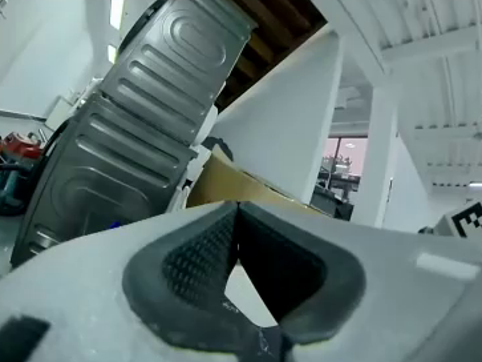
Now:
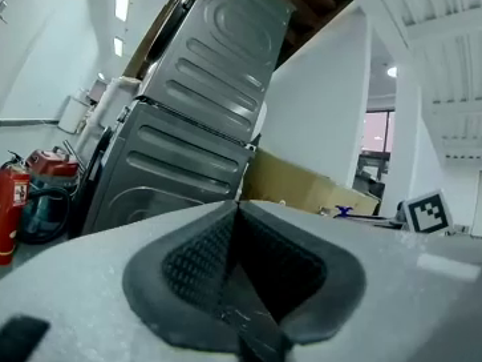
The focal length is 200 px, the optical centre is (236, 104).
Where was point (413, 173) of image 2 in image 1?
[383, 197]
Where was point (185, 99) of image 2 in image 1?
[134, 96]
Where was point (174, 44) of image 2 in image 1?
[131, 48]
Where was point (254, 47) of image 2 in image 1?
[207, 57]
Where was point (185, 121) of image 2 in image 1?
[131, 116]
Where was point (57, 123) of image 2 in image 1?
[44, 120]
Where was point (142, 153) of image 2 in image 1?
[90, 138]
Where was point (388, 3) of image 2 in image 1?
[361, 25]
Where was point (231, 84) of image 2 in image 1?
[181, 88]
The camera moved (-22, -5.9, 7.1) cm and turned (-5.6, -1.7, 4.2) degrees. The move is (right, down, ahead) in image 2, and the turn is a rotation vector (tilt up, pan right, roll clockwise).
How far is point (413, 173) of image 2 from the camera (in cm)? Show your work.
Same point in image 1: (383, 197)
Lens distortion: too large to triangulate
Depth ≈ 147.3 cm
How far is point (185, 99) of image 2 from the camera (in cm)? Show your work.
Same point in image 1: (134, 96)
Lens distortion: too large to triangulate
Depth ≈ 71.6 cm
